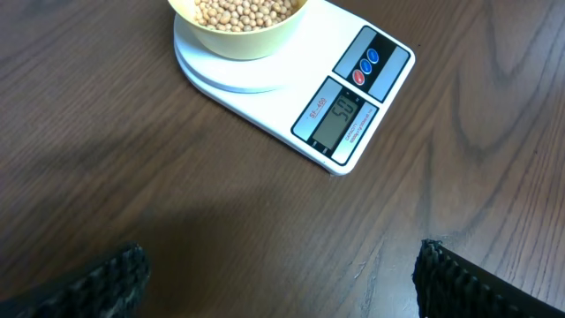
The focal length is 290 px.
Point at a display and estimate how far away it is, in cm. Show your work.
Pixel: (340, 116)
Edge pixels: (326, 116), (345, 128)
Size in pixels = sqrt((345 - 326)^2 + (128 - 116)^2) = 22 px
Real size ≈ 2.0 cm
Depth = focal length * real size / size in pixels = 290 * 2.0 / 22 = 26.4 cm
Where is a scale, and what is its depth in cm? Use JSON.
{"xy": [314, 92], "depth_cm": 25.4}
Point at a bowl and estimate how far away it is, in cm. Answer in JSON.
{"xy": [240, 45], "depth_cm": 21.6}
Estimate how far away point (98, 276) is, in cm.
7.4
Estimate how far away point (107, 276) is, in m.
0.078
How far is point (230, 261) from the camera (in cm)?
22.5
